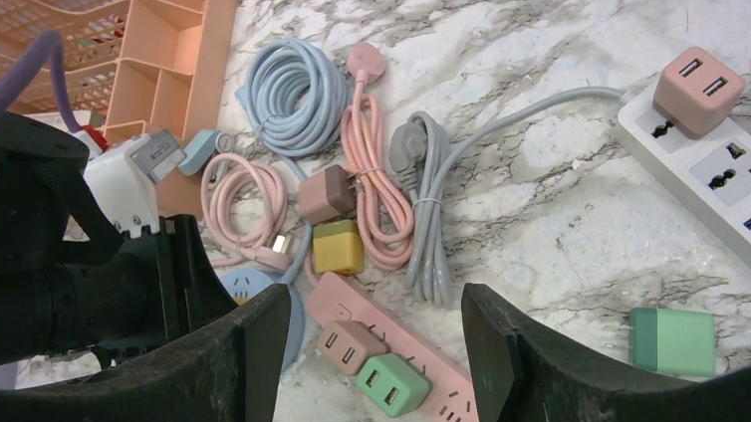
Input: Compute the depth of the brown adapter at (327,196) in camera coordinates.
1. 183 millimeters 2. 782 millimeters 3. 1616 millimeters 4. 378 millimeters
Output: 4
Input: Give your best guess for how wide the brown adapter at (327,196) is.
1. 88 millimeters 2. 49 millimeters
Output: 2
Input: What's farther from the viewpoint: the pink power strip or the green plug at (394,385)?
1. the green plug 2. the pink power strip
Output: 2
